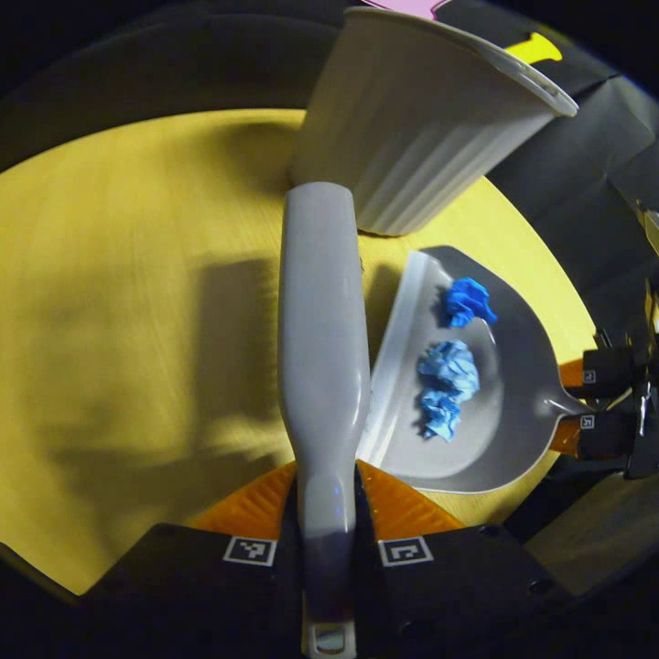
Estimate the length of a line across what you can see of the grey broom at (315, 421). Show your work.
True size ≈ 2.6 cm
Edge pixels: (286, 424), (364, 418)
Size in the image = √((364 − 286)² + (424 − 418)²) = 78 px
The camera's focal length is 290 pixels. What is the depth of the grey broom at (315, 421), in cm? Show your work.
Distance = focal length × true size ÷ size in the image = 290 × 2.6 ÷ 78 = 9.7 cm
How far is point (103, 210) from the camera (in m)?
0.179
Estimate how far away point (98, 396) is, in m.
0.151
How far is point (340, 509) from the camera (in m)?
0.078
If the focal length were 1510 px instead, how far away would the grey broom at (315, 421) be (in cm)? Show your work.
Distance = focal length × true size ÷ size in the image = 1510 × 2.6 ÷ 78 = 50.3 cm
